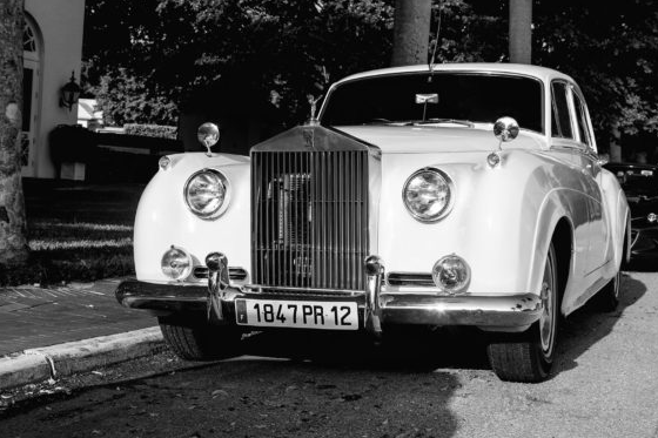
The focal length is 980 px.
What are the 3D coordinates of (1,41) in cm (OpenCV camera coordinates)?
(-263, -143, 795)

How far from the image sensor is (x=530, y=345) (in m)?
5.31

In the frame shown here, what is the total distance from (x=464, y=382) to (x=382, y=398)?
2.12 ft

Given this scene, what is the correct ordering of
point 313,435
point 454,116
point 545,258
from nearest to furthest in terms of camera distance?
point 313,435
point 545,258
point 454,116

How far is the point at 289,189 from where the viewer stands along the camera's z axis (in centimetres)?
529

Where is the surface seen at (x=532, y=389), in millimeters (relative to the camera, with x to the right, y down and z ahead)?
(1119, 935, 5394)

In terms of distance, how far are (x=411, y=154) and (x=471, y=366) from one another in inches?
58.2

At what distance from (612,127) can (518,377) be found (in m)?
23.7

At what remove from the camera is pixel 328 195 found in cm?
519

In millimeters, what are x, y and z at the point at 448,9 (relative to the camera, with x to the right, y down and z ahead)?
(3150, -5525, 25780)

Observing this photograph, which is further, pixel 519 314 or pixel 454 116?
pixel 454 116

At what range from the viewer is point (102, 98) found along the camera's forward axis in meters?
68.2

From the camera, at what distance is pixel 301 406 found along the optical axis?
491 cm

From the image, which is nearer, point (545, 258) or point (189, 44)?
point (545, 258)

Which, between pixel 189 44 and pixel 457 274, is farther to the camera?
pixel 189 44

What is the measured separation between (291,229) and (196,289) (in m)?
0.60

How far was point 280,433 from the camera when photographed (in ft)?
14.4

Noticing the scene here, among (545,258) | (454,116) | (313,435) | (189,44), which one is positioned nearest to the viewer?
(313,435)

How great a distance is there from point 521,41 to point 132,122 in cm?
4871

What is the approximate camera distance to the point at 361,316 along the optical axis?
498cm

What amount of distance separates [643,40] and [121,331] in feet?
78.1

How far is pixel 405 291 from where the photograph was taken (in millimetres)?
5038

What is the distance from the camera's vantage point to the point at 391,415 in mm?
4750
